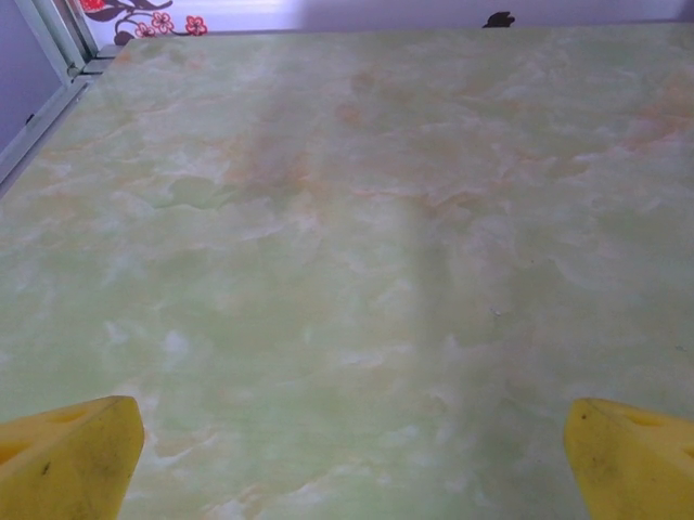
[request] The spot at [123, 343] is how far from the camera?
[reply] About 183 mm
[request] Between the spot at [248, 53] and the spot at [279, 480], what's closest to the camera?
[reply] The spot at [279, 480]
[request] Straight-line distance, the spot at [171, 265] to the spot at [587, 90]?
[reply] About 304 mm
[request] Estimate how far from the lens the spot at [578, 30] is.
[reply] About 370 mm
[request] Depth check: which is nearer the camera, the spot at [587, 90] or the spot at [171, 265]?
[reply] The spot at [171, 265]
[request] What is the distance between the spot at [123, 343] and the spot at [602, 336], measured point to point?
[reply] About 204 mm
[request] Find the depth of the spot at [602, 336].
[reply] About 177 mm
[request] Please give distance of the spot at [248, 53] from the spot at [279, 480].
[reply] About 338 mm
